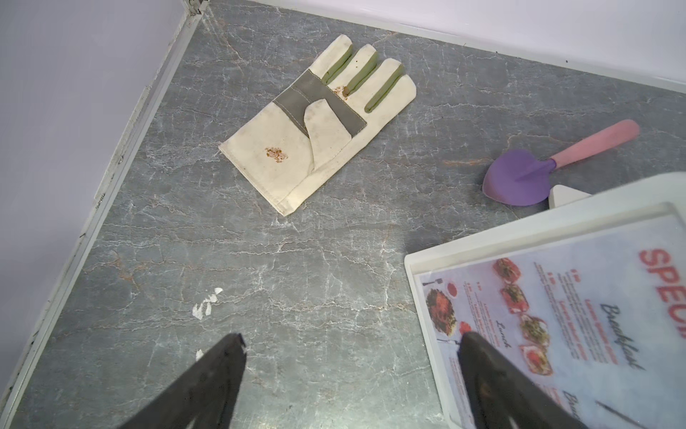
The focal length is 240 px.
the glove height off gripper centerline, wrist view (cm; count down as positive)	-4.4
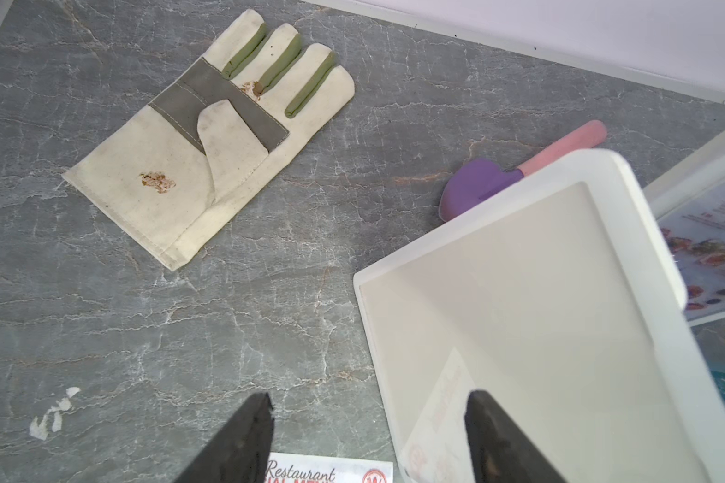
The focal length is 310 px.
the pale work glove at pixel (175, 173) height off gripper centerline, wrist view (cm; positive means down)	-0.6
